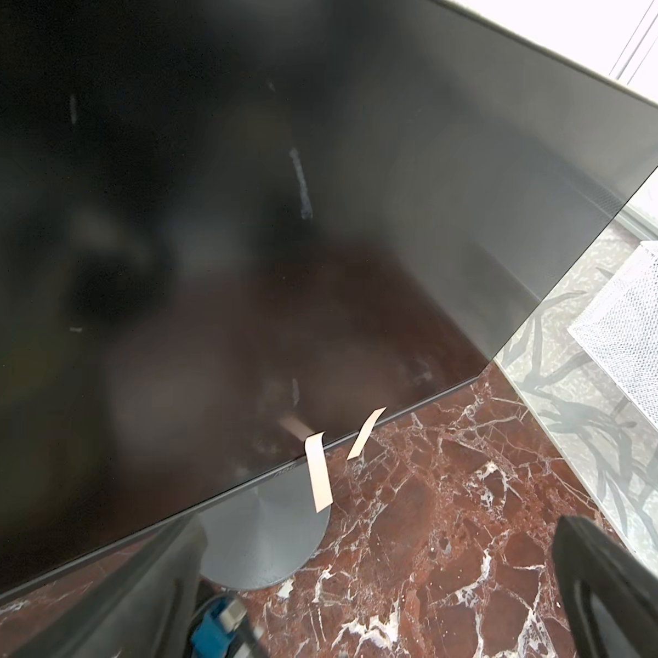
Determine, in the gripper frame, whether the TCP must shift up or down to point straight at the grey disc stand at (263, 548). down
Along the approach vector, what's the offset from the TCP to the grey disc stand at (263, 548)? about 23.2 centimetres
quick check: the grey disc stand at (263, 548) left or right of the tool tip left
